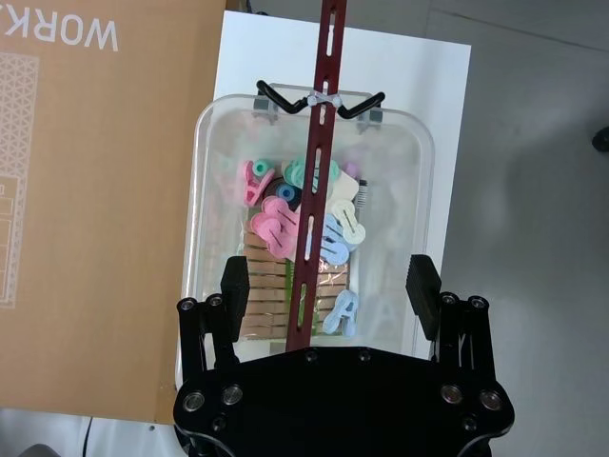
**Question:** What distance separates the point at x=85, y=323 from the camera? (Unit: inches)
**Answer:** 18.9

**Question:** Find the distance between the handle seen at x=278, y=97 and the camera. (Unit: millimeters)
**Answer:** 282

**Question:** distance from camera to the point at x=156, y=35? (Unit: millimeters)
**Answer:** 466

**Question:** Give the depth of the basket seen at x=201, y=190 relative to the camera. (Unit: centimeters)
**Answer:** 30.4

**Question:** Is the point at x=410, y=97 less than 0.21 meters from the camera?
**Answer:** No

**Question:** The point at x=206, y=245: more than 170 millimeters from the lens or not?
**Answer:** Yes

